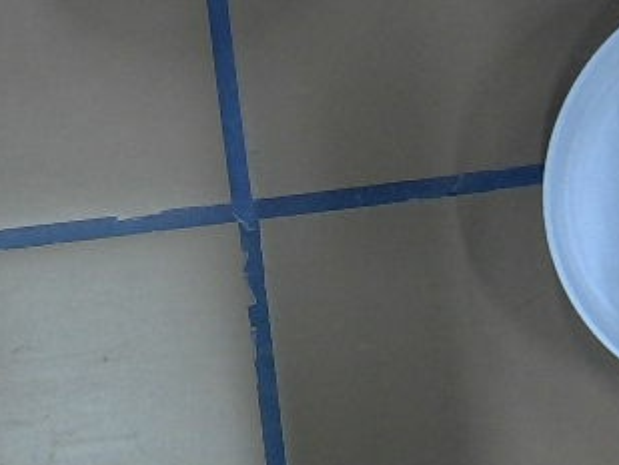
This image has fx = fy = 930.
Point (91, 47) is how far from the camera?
17.4 in

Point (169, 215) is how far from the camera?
17.7 in

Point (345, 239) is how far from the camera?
18.0 in

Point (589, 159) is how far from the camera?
18.0 in

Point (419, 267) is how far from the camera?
18.2 in

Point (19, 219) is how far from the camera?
17.5 in

